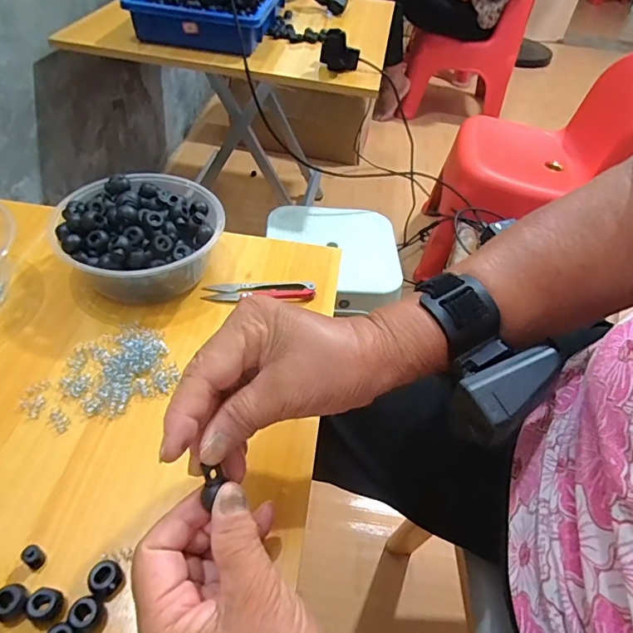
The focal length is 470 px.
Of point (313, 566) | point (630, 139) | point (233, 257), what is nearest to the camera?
point (233, 257)

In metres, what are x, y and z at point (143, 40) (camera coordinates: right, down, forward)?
(-0.314, -0.501, 0.858)

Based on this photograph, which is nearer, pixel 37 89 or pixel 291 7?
pixel 37 89

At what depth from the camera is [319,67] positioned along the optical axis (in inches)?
33.32

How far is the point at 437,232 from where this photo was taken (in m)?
1.120

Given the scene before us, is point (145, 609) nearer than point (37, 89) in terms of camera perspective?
Yes

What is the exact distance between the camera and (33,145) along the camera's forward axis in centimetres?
88.8

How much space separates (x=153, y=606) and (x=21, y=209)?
0.440 meters

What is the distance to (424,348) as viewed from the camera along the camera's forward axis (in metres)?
0.259

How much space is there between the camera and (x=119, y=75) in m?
1.189

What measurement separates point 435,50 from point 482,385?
180.9 centimetres

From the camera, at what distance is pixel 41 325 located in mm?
396

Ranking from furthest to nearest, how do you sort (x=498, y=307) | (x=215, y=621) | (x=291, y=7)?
(x=291, y=7)
(x=498, y=307)
(x=215, y=621)

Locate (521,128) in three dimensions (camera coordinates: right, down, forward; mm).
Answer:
(519, -477, 1198)

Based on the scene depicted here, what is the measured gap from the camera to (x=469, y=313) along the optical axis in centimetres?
26.4

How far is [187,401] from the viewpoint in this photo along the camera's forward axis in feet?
0.764

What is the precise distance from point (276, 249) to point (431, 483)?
0.900 feet

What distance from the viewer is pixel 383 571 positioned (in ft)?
2.420

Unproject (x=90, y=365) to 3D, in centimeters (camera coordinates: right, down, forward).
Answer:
(-17.6, 3.9, 36.9)

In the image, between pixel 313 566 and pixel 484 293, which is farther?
pixel 313 566

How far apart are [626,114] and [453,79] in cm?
135.1

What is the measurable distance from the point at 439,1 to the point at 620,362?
1.731 metres

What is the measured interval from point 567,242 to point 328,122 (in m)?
1.349
